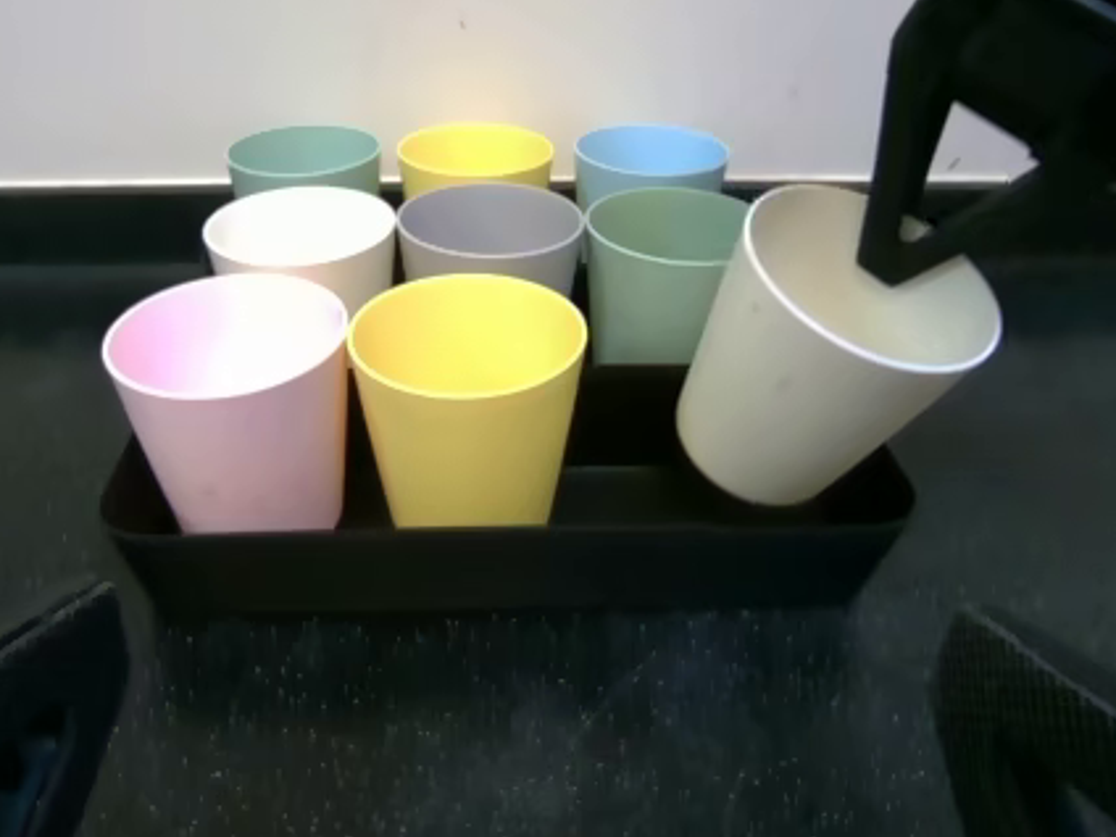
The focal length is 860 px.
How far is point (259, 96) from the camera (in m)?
0.46
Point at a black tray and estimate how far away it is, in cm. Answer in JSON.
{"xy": [651, 546], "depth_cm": 26.6}
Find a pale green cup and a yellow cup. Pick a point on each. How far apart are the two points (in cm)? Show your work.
Pale green cup: pixel (664, 230), depth ≈ 36.8 cm
Yellow cup: pixel (464, 338), depth ≈ 30.5 cm
Offset across the image ≈ 9.8 cm
Depth offset = 36.8 − 30.5 = 6.3 cm
Total distance = √(offset across the image² + depth offset²) = √(9.8² + 6.3²) = 11.7 cm
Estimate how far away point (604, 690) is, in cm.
26.1
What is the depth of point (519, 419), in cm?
25.2
